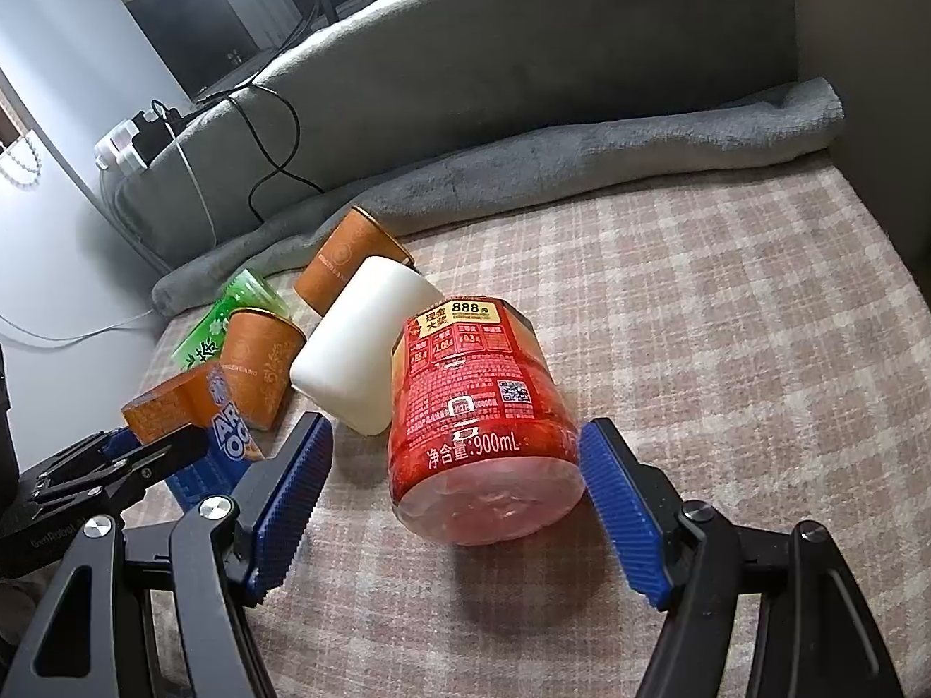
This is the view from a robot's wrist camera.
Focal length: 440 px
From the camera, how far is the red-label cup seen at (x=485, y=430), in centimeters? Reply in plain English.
The distance between the lens and the red-label cup seen at (x=485, y=430) is 14.9 centimeters.
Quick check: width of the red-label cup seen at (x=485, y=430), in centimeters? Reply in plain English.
A grasp on the red-label cup seen at (x=485, y=430) requires a jaw opening of about 7.3 centimeters.
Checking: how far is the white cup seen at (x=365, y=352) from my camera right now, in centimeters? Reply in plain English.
Looking through the camera, the white cup seen at (x=365, y=352) is about 24.2 centimeters away.
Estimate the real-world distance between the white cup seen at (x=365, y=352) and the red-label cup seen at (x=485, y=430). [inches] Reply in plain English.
From the white cup seen at (x=365, y=352) to the red-label cup seen at (x=485, y=430) it is 4.4 inches.
